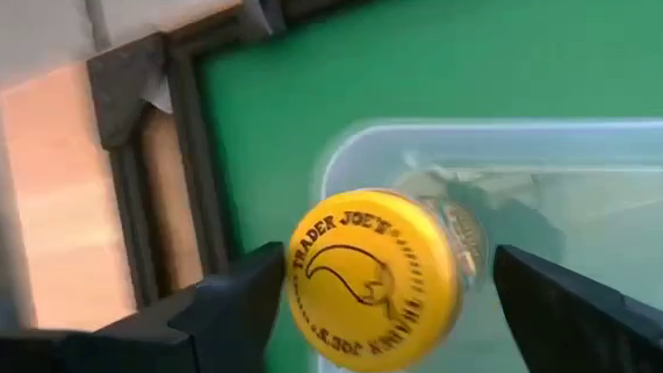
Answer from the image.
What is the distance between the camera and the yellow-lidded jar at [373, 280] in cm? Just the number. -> 9
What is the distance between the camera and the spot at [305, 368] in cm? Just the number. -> 22
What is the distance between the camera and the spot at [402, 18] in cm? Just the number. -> 20
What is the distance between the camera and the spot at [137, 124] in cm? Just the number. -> 24
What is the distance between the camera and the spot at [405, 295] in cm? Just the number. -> 9
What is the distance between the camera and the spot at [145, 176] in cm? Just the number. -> 24
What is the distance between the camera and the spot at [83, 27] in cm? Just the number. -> 27
